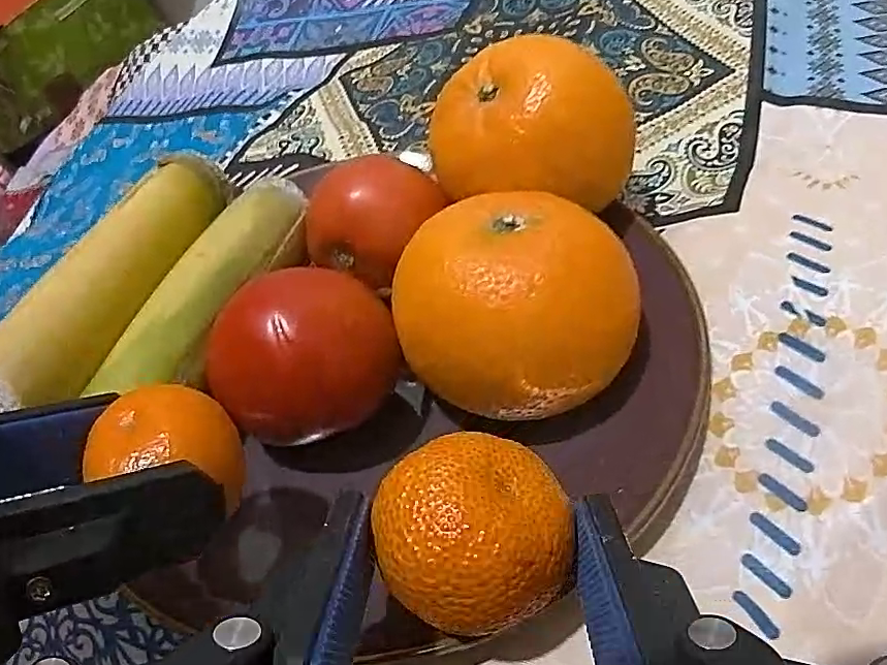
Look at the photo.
required jaw opening for the small orange near (x=471, y=515)	3.5 cm
sensor-to-brown plate distance	15.2 cm
